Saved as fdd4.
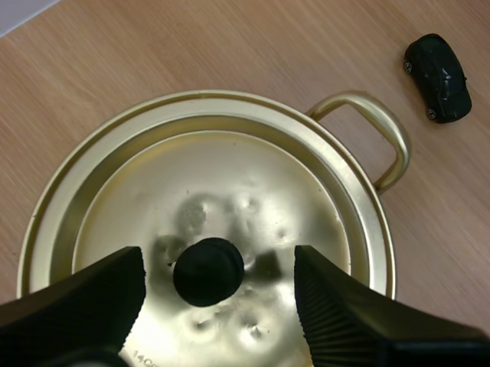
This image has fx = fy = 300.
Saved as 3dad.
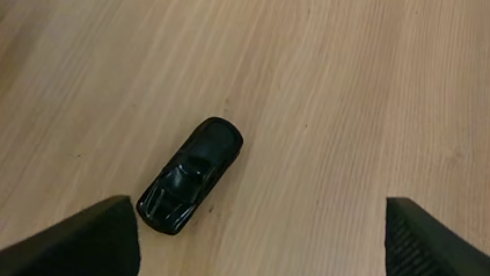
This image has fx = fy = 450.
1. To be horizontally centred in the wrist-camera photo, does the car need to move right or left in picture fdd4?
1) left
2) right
1)
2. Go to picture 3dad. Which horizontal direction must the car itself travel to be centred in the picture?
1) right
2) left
1)
